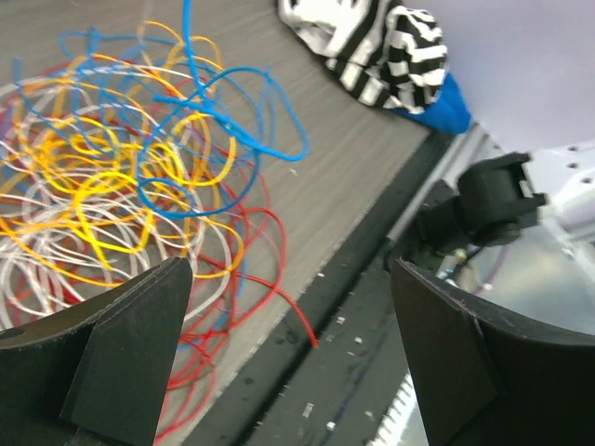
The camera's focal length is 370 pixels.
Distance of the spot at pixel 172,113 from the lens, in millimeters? 356 mm.
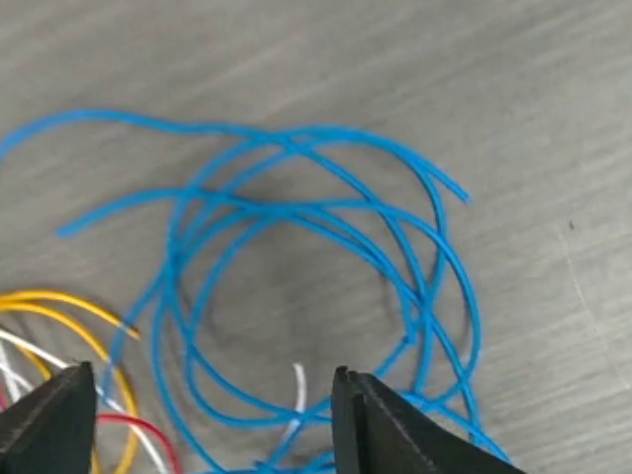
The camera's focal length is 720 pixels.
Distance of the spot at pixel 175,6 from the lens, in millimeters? 206 mm.
